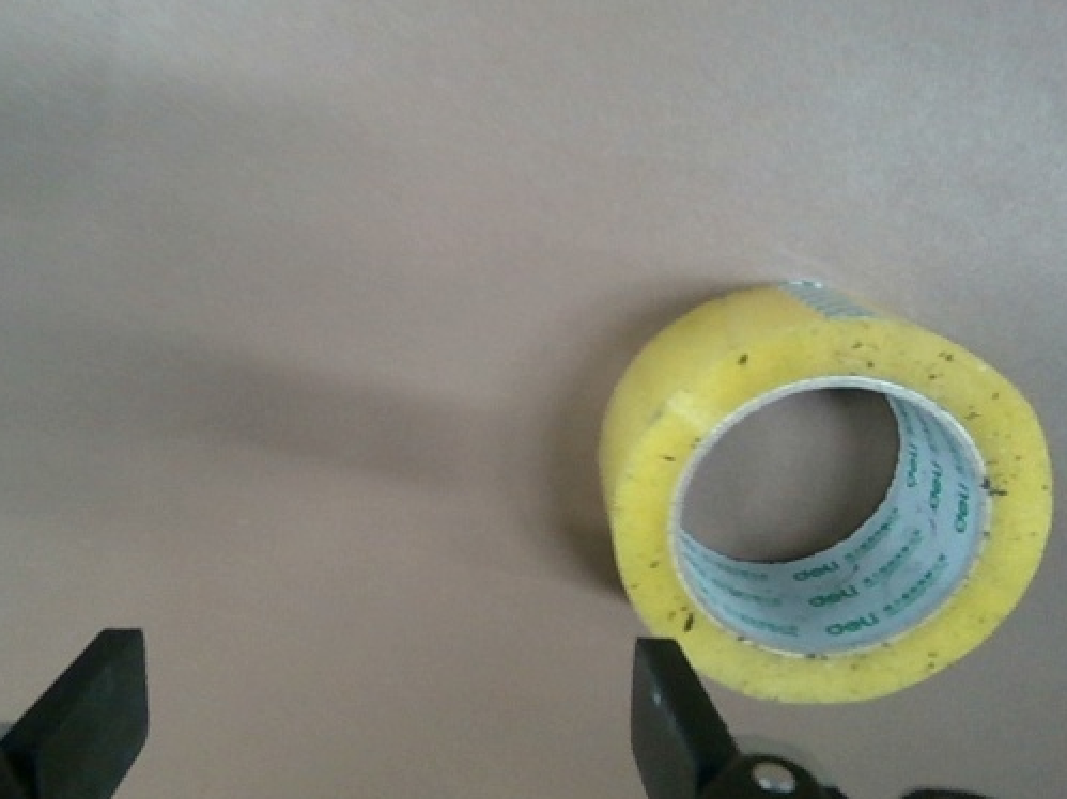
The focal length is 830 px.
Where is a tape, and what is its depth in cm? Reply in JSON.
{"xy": [867, 616], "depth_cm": 23.4}
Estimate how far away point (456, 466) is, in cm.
27.1
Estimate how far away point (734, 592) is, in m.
0.247
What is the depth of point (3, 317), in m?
0.273
